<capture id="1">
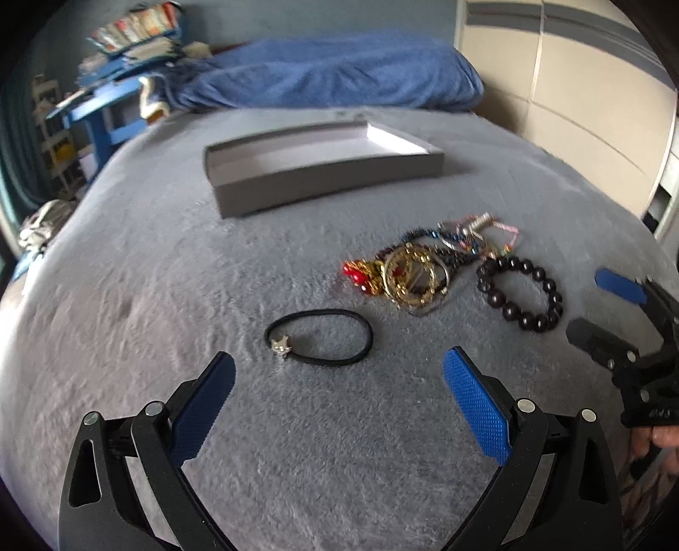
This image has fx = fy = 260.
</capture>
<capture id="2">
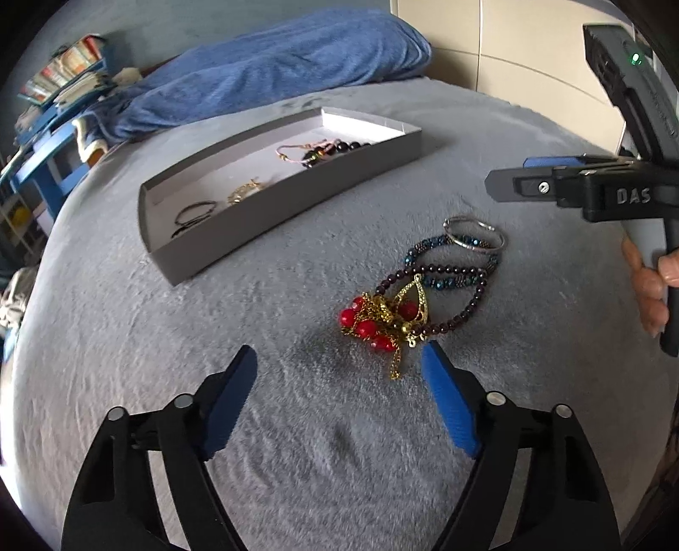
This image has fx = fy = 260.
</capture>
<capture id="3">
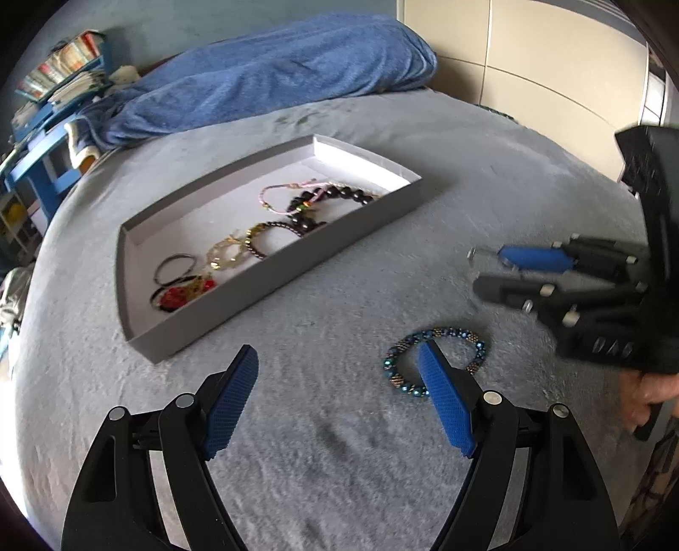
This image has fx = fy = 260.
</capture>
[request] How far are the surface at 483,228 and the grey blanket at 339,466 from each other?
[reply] 249 mm
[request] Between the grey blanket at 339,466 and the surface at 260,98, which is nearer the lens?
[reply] The grey blanket at 339,466
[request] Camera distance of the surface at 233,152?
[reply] 400 mm
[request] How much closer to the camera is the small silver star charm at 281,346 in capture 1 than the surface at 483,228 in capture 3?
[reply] 102 mm
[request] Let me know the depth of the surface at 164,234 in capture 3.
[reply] 256 mm
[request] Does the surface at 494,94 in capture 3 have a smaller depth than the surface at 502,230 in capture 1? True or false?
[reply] False
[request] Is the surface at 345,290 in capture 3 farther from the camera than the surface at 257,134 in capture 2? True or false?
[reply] False
